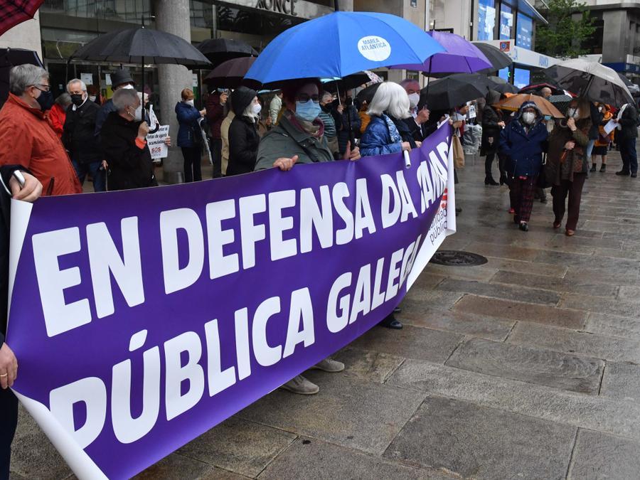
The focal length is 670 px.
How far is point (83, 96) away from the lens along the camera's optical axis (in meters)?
9.50

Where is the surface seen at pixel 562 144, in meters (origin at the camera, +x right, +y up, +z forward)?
(3.00, 1.18, 8.48)

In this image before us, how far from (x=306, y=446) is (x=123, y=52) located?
199 inches

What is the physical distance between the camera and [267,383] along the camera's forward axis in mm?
3425

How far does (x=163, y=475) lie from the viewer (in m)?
3.03

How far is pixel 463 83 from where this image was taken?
983 centimetres

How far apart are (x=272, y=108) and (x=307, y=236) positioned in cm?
886

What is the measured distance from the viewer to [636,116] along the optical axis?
14.8 meters

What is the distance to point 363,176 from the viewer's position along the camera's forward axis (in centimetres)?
422

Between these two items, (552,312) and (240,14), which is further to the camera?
(240,14)

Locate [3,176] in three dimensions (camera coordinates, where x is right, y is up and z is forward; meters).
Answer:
(-1.12, 0.23, 2.32)

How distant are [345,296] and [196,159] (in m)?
7.78

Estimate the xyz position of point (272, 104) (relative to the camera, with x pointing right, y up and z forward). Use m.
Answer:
(-0.88, 2.48, 12.25)

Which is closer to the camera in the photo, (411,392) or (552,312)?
(411,392)

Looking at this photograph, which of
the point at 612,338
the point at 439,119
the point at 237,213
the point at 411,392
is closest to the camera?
the point at 237,213

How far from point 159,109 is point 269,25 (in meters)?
5.37

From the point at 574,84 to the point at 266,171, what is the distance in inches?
245

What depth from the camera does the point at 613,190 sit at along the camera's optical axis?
12.9m

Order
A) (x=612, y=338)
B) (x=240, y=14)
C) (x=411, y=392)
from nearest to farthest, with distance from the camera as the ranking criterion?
(x=411, y=392), (x=612, y=338), (x=240, y=14)

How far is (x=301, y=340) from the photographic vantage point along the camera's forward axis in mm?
3663

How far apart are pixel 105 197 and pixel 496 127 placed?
11279 mm

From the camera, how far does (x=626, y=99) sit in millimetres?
8326
